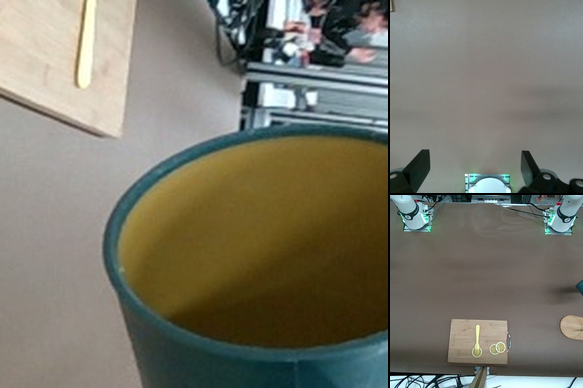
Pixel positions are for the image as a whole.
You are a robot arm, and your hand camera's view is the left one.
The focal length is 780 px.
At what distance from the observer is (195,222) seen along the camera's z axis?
0.620 feet

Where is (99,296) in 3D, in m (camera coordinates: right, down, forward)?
(-0.109, 0.124, 0.977)

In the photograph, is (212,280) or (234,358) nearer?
(234,358)

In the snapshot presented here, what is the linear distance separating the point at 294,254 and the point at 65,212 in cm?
64.2

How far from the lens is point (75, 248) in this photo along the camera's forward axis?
868 mm

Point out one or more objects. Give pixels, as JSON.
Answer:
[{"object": "cup", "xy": [314, 340]}]

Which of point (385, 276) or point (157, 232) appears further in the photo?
point (385, 276)

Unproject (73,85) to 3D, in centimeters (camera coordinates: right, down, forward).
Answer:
(-10.6, -9.9, 75.6)

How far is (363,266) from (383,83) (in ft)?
6.20

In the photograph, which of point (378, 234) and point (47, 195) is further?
point (47, 195)

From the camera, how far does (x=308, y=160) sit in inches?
7.65

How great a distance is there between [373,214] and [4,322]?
56.4 cm

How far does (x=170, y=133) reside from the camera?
1228mm

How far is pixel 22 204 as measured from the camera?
72.3 centimetres

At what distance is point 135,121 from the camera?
103.5cm

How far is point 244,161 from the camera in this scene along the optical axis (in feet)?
0.63

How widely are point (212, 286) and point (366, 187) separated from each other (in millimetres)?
46

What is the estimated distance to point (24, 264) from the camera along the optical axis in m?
0.74
